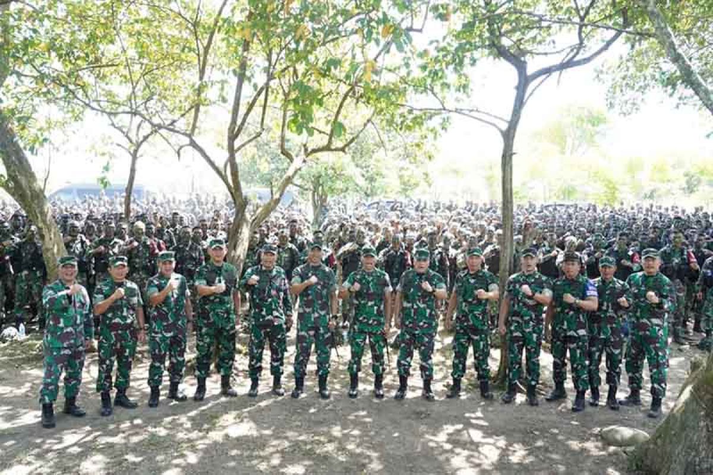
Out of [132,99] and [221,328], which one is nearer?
[221,328]

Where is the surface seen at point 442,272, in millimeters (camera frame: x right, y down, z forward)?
(1626, 665, 9773)

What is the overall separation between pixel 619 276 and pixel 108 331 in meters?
8.80

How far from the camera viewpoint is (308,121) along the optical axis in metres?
4.31

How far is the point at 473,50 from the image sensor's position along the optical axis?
6586 mm

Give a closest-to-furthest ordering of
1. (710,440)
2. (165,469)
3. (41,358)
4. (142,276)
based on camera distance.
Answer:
1. (710,440)
2. (165,469)
3. (41,358)
4. (142,276)

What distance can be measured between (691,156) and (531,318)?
61226mm

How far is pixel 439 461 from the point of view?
15.9 feet

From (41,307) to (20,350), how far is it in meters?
1.51

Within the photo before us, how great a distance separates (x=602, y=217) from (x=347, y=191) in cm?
1117

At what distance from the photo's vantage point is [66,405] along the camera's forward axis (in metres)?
5.72

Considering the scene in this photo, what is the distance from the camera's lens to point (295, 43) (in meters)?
4.77

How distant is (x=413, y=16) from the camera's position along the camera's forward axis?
5.68 meters

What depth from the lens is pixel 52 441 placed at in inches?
200

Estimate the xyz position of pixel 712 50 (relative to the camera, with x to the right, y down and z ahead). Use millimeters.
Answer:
(6882, -3628, 10055)

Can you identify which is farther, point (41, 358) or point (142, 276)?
point (142, 276)

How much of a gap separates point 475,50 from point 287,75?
4.17 metres

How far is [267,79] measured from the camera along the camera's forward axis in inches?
306

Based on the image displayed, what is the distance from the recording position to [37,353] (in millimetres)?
8016

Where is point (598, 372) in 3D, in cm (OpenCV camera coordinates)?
(291, 163, 625)

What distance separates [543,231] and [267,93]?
6771mm

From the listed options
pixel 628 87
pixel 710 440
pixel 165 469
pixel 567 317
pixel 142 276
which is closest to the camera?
pixel 710 440

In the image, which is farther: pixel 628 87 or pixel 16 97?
pixel 628 87
